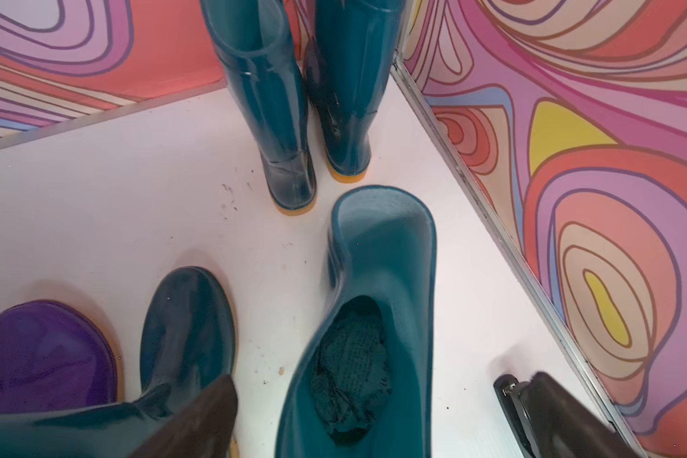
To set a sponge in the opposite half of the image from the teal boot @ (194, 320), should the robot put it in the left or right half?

right

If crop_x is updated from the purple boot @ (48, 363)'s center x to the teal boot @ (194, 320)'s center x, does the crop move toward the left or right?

right

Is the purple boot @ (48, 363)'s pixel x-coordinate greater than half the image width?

no

